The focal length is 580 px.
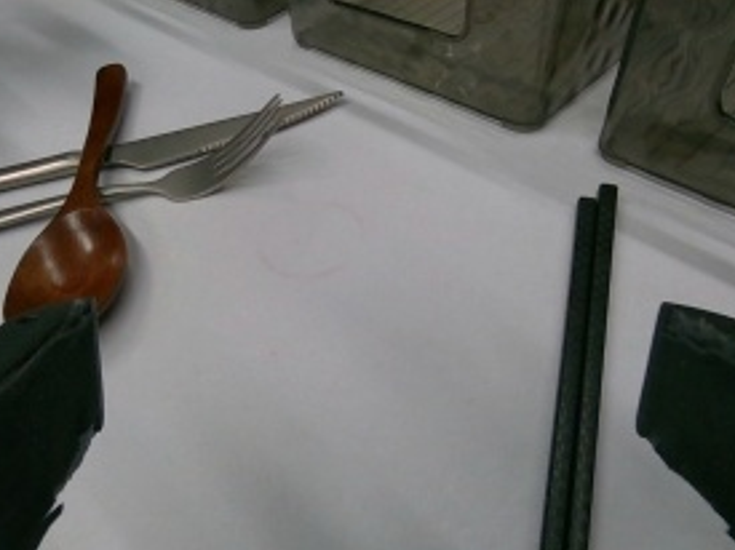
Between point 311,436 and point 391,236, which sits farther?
point 391,236

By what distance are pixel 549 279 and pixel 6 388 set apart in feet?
0.539

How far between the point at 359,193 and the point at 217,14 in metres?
0.194

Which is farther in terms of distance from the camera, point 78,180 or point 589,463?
point 78,180

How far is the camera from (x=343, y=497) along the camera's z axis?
148 millimetres

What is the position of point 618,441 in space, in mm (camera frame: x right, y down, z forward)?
(63, 43, 154)

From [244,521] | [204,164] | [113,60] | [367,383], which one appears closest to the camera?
[244,521]

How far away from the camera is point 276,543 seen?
141 millimetres

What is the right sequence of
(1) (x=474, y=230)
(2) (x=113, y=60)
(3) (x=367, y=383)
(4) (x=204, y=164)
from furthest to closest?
(2) (x=113, y=60), (4) (x=204, y=164), (1) (x=474, y=230), (3) (x=367, y=383)

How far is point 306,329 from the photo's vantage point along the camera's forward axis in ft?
0.606

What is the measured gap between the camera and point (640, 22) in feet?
0.634

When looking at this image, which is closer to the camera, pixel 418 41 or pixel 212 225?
pixel 212 225

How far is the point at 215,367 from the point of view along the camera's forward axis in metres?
0.177

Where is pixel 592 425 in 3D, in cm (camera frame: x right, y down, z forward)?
(5.7, 3.9, 15.6)

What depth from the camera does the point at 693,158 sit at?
0.206 m

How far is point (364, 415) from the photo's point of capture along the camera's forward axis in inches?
6.42

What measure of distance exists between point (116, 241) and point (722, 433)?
0.184m

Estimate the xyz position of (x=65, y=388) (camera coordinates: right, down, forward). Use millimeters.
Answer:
(-39, 15, 71)

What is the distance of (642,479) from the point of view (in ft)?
0.484

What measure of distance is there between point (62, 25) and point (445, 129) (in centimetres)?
27.7

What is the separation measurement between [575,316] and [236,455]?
4.21 inches

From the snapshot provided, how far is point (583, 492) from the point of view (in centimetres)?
14.5

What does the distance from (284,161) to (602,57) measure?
0.470 ft
